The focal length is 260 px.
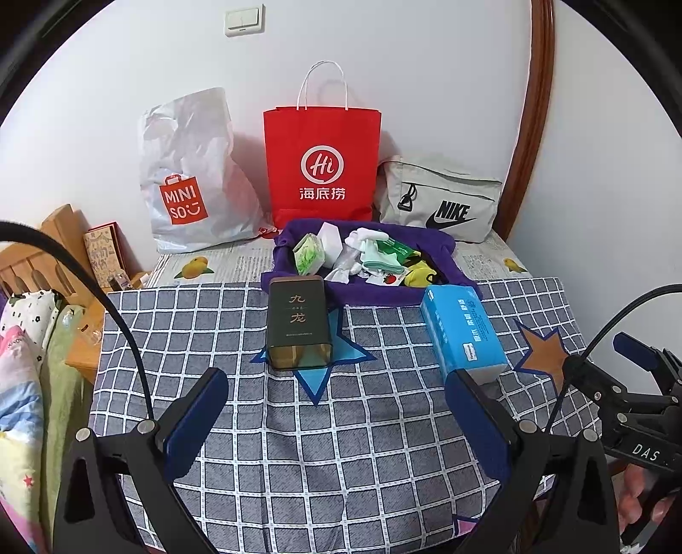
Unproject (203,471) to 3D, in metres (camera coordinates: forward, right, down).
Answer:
(0.227, -0.156, 0.205)

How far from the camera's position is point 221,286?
41.4 centimetres

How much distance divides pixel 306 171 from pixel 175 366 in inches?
16.78

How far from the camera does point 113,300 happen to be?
361 mm

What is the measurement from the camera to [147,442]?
0.173ft

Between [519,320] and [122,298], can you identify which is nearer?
[122,298]

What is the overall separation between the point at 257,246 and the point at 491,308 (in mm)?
486

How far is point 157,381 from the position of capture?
29.7 centimetres

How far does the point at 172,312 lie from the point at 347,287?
0.29 metres

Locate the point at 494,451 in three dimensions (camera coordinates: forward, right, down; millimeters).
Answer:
(61, 50, 50)

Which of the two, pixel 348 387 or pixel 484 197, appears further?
pixel 484 197

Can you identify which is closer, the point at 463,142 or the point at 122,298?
the point at 122,298

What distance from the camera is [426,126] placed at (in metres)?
0.55

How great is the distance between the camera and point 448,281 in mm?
470

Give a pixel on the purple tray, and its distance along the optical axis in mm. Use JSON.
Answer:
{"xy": [439, 249], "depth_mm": 519}

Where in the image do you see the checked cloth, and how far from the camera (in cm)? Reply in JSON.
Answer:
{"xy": [341, 448], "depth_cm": 26.8}

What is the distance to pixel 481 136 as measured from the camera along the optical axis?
567 mm

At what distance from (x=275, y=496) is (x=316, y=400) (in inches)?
5.23

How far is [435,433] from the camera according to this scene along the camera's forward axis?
0.924ft
